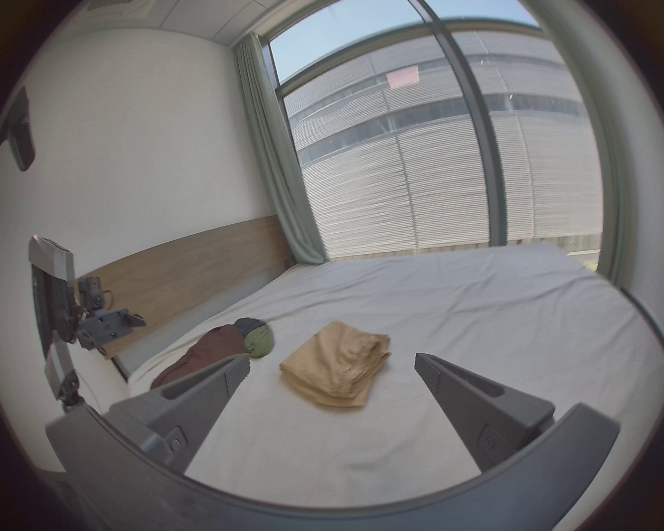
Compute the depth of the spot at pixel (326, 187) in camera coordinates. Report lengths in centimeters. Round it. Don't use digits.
One hundred thirty-eight centimetres
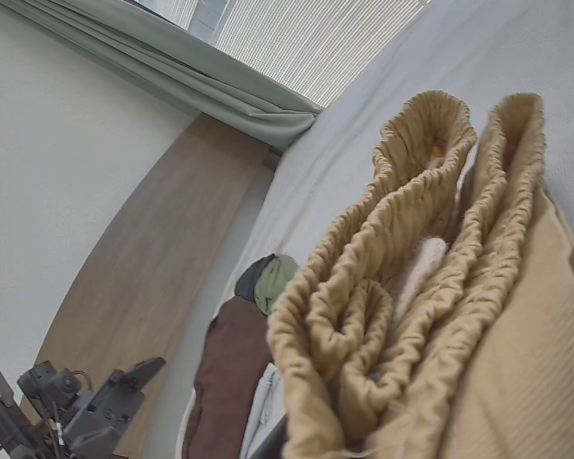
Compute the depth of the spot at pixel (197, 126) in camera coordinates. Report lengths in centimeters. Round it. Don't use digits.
One hundred thirty-two centimetres
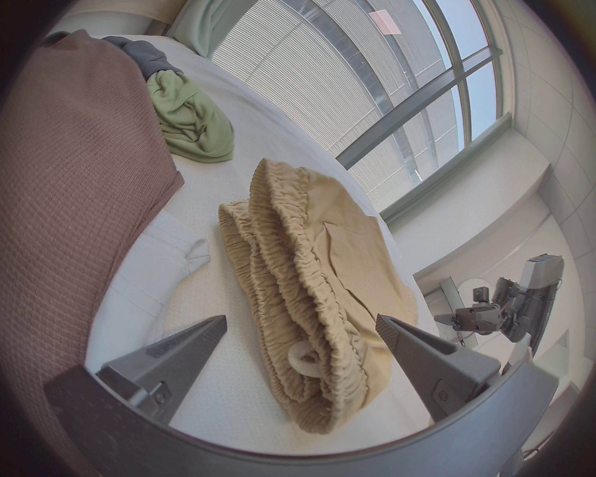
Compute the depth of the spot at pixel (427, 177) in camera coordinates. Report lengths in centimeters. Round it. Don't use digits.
One hundred fifty-seven centimetres
